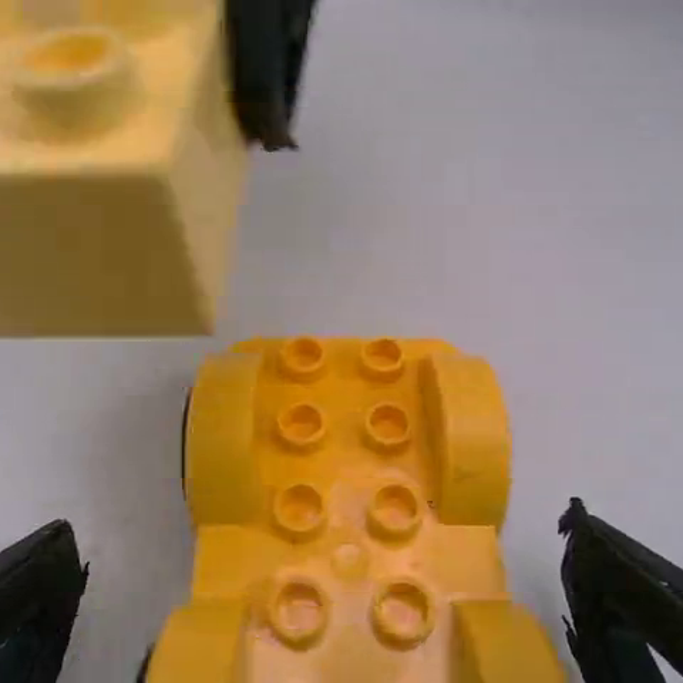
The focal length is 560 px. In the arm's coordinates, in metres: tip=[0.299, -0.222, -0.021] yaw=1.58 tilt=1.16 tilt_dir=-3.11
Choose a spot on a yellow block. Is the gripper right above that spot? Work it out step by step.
Yellow block: at (346, 483)
Where the gripper would land: (322, 548)
Gap right in the picture ≈ 0.005 m
Gap up in the picture ≈ 0.011 m
Picture right, in the arm's axes = (cos(yaw), sin(yaw)) = (cos(1.58), sin(1.58)) = (-0.009, 1.000)
Picture up, in the arm's axes = (-sin(yaw), cos(yaw)) = (-1.000, -0.009)
Move = gap right · picture right + gap up · picture up = 0.005 · (-0.009, 1.000) + 0.011 · (-1.000, -0.009) = (-0.011, 0.005) m
New position = tip + move = (0.299, -0.222) + (-0.011, 0.005) = (0.288, -0.217) m
Length of the move = √((-0.011)² + 0.005²) = 0.012 m
Lined up (within 0.02 m)? 0.012 < 0.02, so yes
